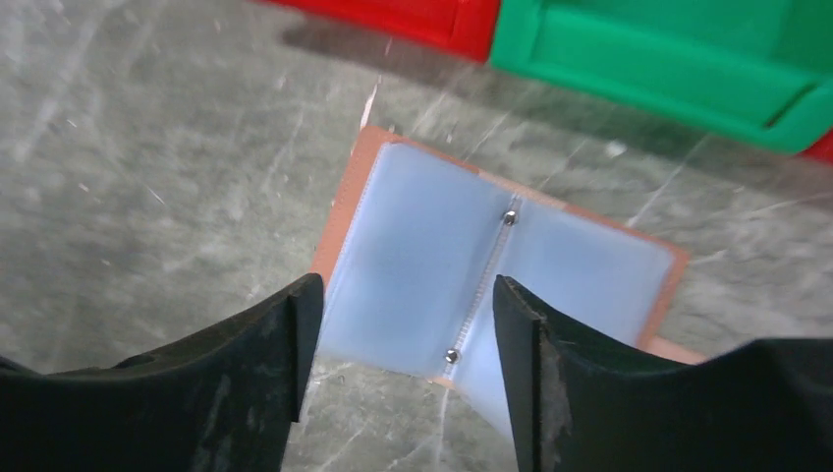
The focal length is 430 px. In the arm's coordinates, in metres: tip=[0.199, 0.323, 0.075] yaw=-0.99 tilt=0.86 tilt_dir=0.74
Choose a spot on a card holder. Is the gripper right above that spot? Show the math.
Card holder: pixel (435, 228)
Going straight down, the gripper lands at: (432, 271)
Gap right in the image ≈ 0.002 m
Gap up in the image ≈ 0.019 m
Image right, in the arm's axes = (cos(yaw), sin(yaw)) = (cos(-0.99), sin(-0.99)) = (0.549, -0.836)
Image up, in the arm's axes = (-sin(yaw), cos(yaw)) = (0.836, 0.549)
Move = gap right * image right + gap up * image up = 0.002 * (0.549, -0.836) + 0.019 * (0.836, 0.549) = (0.017, 0.009) m
Target = tip + move = (0.199, 0.323) + (0.017, 0.009) = (0.216, 0.332) m
Distance to move = sqrt(0.017^2 + 0.009^2) = 0.019 m
Lined up (within 0.02 m)? 0.019 < 0.02, so yes
